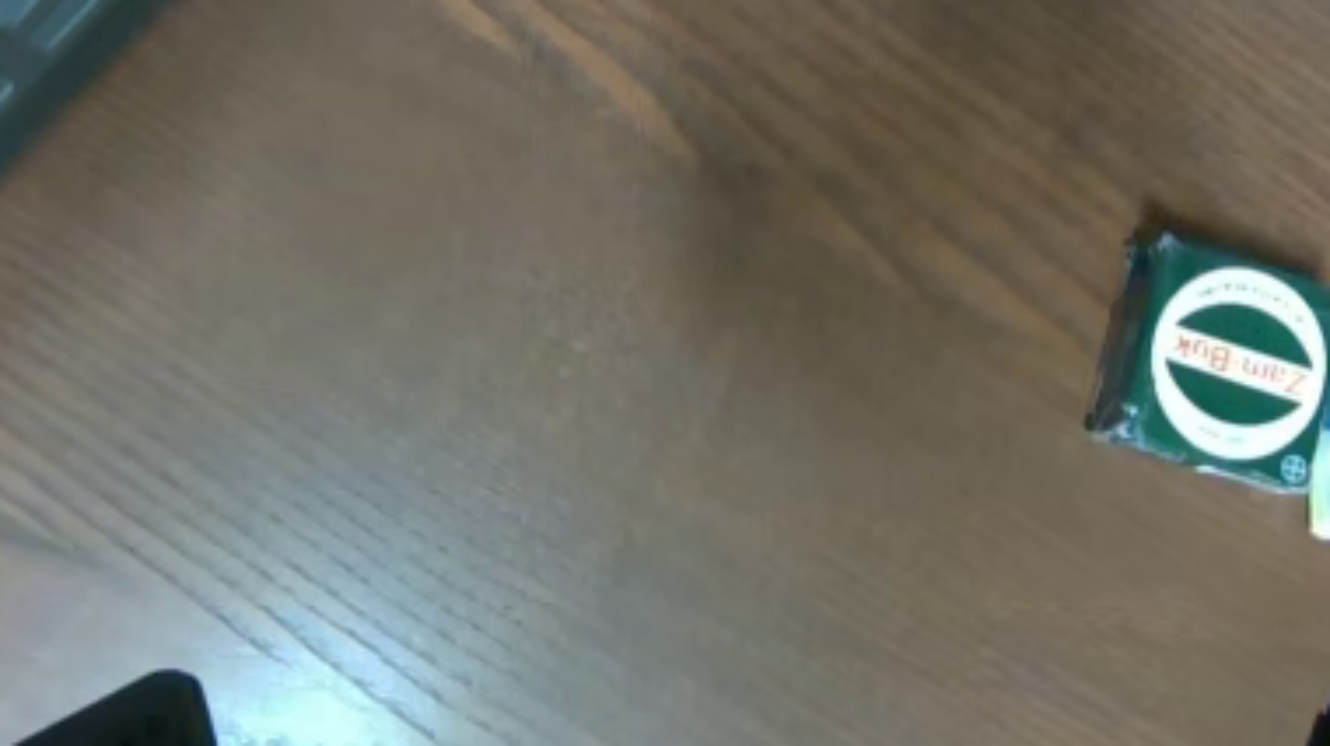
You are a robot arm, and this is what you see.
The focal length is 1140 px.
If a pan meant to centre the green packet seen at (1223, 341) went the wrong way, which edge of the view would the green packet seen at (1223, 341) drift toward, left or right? Right
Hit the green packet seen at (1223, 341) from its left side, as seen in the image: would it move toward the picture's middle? No
